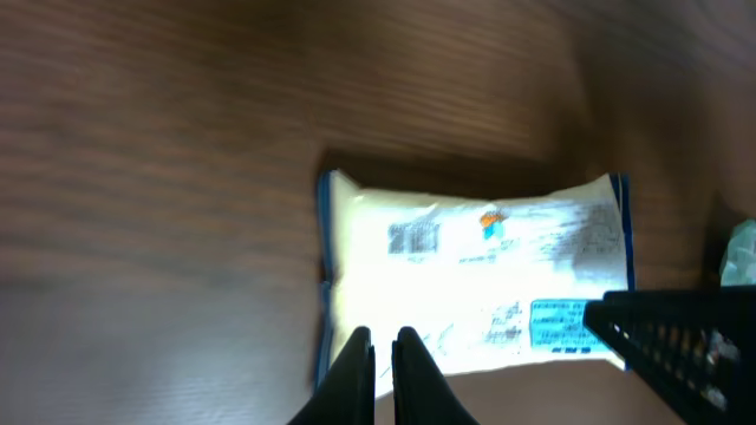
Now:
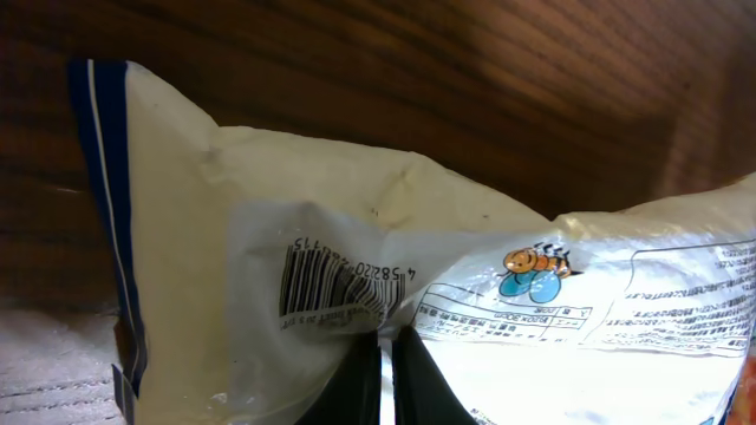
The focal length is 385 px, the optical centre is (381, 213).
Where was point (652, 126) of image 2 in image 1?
[564, 160]
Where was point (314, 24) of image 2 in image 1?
[378, 144]
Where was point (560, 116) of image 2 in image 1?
[497, 162]
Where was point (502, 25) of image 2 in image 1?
[453, 129]
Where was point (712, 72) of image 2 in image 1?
[598, 126]
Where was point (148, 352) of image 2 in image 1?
[329, 270]
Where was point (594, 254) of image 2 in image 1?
[502, 212]
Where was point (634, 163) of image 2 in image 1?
[560, 182]
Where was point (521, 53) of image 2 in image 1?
[466, 139]
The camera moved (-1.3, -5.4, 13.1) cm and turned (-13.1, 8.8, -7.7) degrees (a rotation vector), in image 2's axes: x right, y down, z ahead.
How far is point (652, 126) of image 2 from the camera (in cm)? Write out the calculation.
In image 1: (564, 160)
Lens distortion: small
Without the rotation = (564, 160) rotated by (13.1, -8.8, 7.7) degrees = (514, 94)
Shift in x = 514 - 652 = -138 px
Pixels from centre = 514 - 381 = 133 px
Depth = (focal length × move right - pixels from centre × move ahead) / shift = (385 × (-1.3) - 133 × 13.1) / (-138) = (-500.5 - 1742.3) / (-138) = -2242.8 / (-138) = 16.3 cm
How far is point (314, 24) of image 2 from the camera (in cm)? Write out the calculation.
In image 1: (378, 144)
Lens distortion: small
Without the rotation = (378, 144) rotated by (13.1, -8.8, 7.7) degrees = (332, 42)
Shift in x = 332 - 314 = 18 px
Pixels from centre = 332 - 381 = -49 px
Depth = (focal length × move right - pixels from centre × move ahead) / shift = (385 × (-1.3) - (-49) × 13.1) / 18 = (-500.5 - (-641.9)) / 18 = 141.4 / 18 = 7.9 cm
